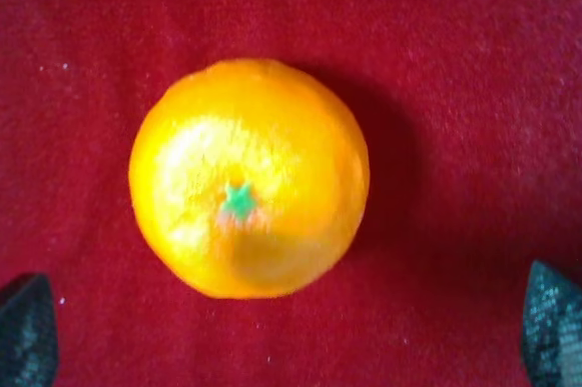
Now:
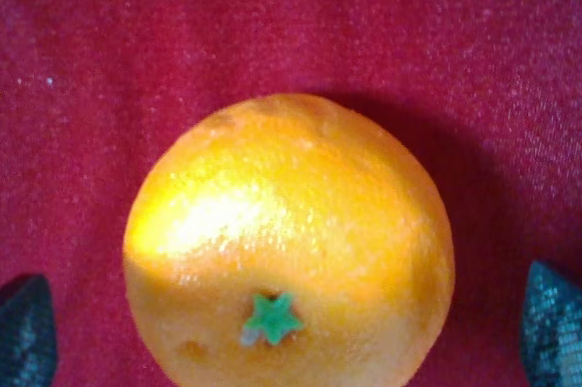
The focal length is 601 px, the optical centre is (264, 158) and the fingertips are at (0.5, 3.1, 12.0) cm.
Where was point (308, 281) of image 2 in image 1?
[261, 170]
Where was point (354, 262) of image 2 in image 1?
[292, 153]
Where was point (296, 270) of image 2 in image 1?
[253, 163]
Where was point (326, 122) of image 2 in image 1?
[270, 66]
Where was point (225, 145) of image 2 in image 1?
[201, 83]
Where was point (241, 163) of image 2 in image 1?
[212, 92]
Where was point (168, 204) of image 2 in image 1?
[163, 127]
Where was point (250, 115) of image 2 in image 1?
[218, 65]
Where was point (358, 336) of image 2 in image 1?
[297, 208]
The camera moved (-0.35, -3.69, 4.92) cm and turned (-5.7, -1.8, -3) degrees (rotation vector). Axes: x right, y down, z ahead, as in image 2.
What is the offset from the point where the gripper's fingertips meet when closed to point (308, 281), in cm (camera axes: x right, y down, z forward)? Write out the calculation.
Match in image 1: (261, 170)
Lens distortion: small
Without the rotation = (261, 170) rotated by (5.7, 1.8, 3) degrees = (281, 110)
Shift in y = 110 − 281 = -171 px
Pixels from centre = 110 − 158 = -48 px
Depth = (focal length × move down − pixels from centre × move ahead) / shift = (601 × (-3.69) − (-48) × 4.92) / (-171) = (-2217.69 − (-236.16)) / (-171) = -1981.53 / (-171) = 11.6 cm
Right of the camera = (x − centre x) × depth / focal length = (308 − 264) × 11.6 / 601 = 0.8 cm
Down from the camera = (y − centre y) × depth / focal length = (281 − 158) × 11.6 / 601 = 2.4 cm
Offset = (right, down, depth) − fingertips = (0.8, 2.4, 11.6) − (0.5, 3.1, 12.0) = (0.3, -0.7, -0.4) cm
Between the fingers? yes
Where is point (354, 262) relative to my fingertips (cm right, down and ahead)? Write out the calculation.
Match in image 1: (292, 153)
Lens distortion: small
Without the rotation = (292, 153) rotated by (5.7, 1.8, 3) degrees = (313, 95)
Shift in y = 95 − 262 = -167 px
Pixels from centre = 95 − 158 = -63 px
Depth = (focal length × move down − pixels from centre × move ahead) / shift = (601 × (-3.69) − (-63) × 4.92) / (-167) = (-2217.69 − (-309.96)) / (-167) = -1907.73 / (-167) = 11.4 cm
Right of the camera = (x − centre x) × depth / focal length = (354 − 264) × 11.4 / 601 = 1.7 cm
Down from the camera = (y − centre y) × depth / focal length = (262 − 158) × 11.4 / 601 = 2.0 cm
Offset = (right, down, depth) − fingertips = (1.7, 2.0, 11.4) − (0.5, 3.1, 12.0) = (1.2, -1.1, -0.6) cm
Between the fingers? maybe
